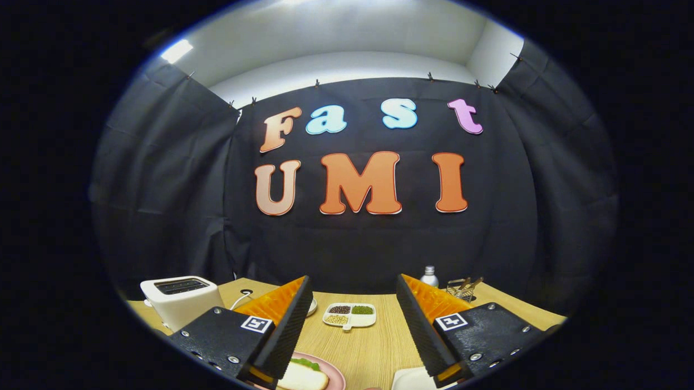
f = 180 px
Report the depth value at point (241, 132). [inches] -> 46.4 in
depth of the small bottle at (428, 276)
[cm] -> 43.2 cm
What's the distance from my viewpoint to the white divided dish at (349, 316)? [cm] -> 42.2 cm
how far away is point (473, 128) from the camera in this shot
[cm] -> 78.6 cm
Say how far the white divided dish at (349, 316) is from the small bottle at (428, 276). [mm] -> 270 mm
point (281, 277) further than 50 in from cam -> No
